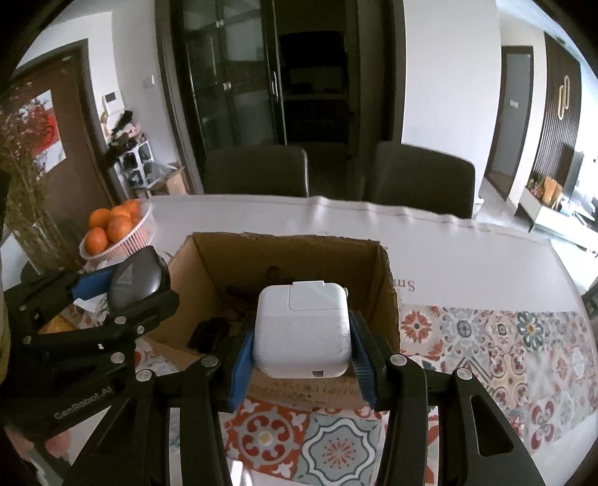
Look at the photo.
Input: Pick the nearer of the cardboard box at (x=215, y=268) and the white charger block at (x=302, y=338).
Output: The white charger block.
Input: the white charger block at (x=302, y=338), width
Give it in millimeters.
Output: 42 millimeters.
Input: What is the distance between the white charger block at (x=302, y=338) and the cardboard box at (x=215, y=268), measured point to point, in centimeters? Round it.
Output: 23 centimeters.
